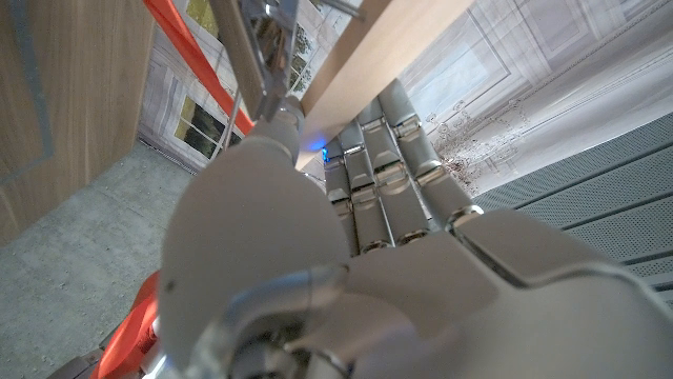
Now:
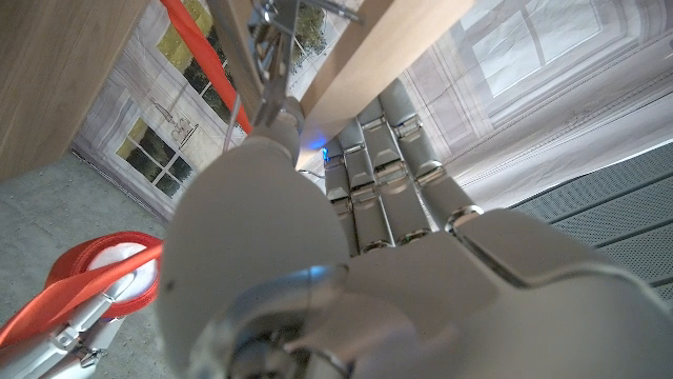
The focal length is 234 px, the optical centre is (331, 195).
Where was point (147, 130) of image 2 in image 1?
[196, 107]
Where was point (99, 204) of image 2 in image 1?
[171, 185]
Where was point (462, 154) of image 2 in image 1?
[568, 68]
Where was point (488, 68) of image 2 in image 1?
out of view
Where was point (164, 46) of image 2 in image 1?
[193, 10]
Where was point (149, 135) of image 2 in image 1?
[198, 112]
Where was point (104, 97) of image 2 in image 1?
[152, 81]
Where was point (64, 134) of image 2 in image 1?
[129, 125]
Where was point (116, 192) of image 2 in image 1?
[182, 172]
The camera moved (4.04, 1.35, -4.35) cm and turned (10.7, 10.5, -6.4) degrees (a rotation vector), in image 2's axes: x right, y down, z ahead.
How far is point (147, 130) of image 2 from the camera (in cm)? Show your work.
Match in image 1: (196, 107)
Lens distortion: small, but non-square pixels can throw off triangulation
Depth by eye ≈ 66.1 cm
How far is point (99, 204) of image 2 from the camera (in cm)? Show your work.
Match in image 1: (171, 185)
Lens distortion: small
Without the rotation = (171, 185) rotated by (-10.7, -10.5, 6.4) degrees = (98, 207)
Shift in y = 207 - 204 = 3 px, too small to triangulate
Depth by eye ≈ 77.1 cm
